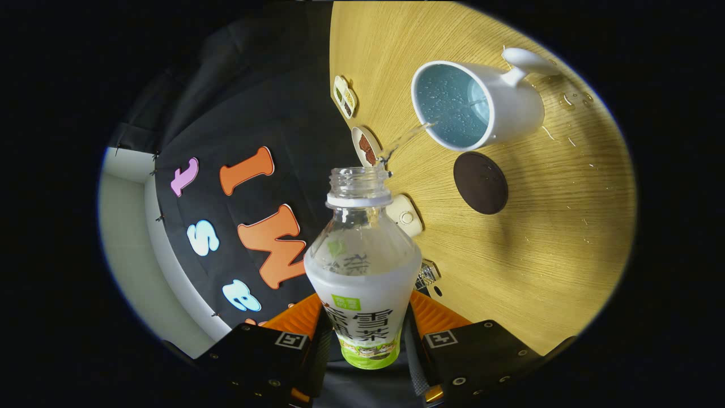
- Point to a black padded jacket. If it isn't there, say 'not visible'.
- not visible
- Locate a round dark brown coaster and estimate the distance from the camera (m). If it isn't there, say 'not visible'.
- (x=480, y=182), 0.214 meters
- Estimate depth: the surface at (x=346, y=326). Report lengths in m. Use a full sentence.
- Judging by eye, the surface at (x=346, y=326) is 0.095 meters from the camera.
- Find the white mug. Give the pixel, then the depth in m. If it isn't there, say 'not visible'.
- (x=473, y=105), 0.132 meters
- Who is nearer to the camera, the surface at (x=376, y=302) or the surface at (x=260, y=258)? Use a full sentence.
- Depth-wise, of the surface at (x=376, y=302) and the surface at (x=260, y=258), the nearer is the surface at (x=376, y=302).
